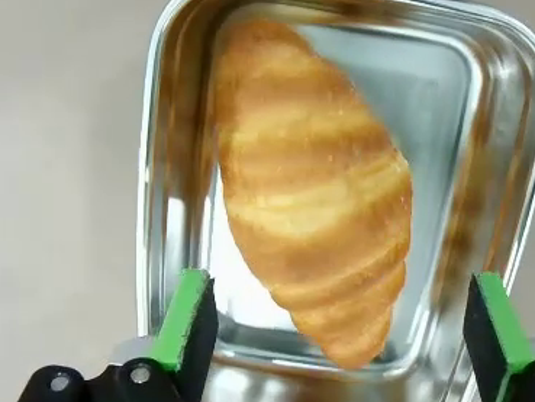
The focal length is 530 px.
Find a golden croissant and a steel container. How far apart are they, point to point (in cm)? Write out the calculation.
Golden croissant: pixel (310, 186), depth: about 17.0 cm
Steel container: pixel (515, 111), depth: about 17.7 cm
Gap across the image: about 7.5 cm
Depth gap = 17.7 - 17.0 = 0.7 cm
Total distance = sqrt(gap across the image^2 + depth gap^2) = sqrt(7.5^2 + 0.7^2) = 7.5 cm
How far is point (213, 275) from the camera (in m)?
0.225
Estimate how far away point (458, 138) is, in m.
0.210
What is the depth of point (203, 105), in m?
0.197
